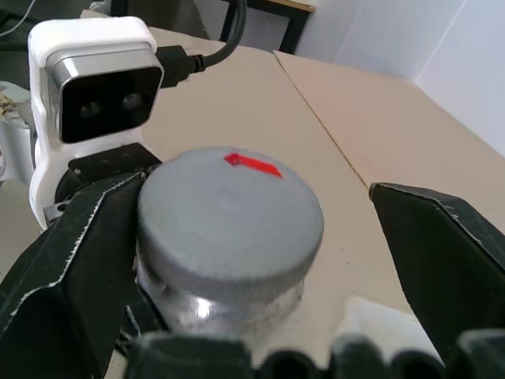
How far should the jaws open to grab the lid seen at column 229, row 204? [cm] Roughly is fine. Answer in JSON.
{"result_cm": 5}
